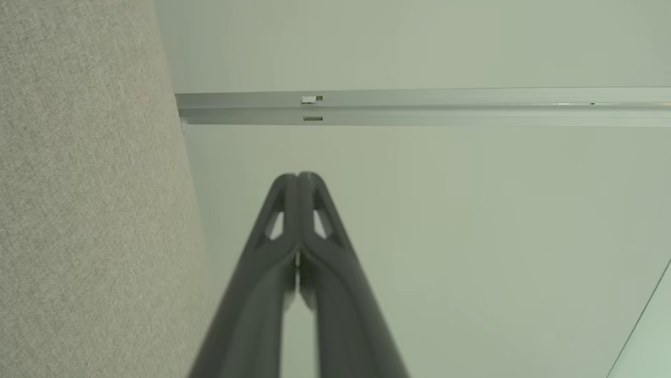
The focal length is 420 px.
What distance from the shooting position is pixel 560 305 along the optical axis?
38.64 inches

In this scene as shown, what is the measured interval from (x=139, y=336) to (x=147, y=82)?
7.68 inches

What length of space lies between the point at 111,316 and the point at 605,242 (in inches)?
36.31

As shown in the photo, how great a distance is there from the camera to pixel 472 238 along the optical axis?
34.34 inches

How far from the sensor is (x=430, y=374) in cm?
111.4

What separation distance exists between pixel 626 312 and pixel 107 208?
1113 mm

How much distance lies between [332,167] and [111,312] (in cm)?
54.8

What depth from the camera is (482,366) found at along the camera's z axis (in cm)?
109.9

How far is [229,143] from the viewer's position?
0.740 meters

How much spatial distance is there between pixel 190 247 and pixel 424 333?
30.32 inches

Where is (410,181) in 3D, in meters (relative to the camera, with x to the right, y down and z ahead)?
(0.137, -0.015, 0.796)

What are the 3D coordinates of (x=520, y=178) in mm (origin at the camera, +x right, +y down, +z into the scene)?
(334, -22, 797)

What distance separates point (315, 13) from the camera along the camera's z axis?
2.027 ft

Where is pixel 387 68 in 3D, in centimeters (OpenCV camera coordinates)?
(8.2, -19.3, 67.0)

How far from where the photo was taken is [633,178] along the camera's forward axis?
80.2 cm

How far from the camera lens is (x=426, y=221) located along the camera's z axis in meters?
0.849

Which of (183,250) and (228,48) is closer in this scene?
(183,250)

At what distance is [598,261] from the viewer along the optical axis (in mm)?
913

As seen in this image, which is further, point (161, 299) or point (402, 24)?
point (402, 24)

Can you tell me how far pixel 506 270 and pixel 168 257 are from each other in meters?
0.763

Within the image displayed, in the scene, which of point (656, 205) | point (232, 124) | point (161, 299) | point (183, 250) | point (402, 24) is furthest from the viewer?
point (656, 205)

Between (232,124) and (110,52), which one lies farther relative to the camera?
(232,124)

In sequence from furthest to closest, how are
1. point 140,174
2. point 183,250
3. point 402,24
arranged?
point 402,24 → point 183,250 → point 140,174
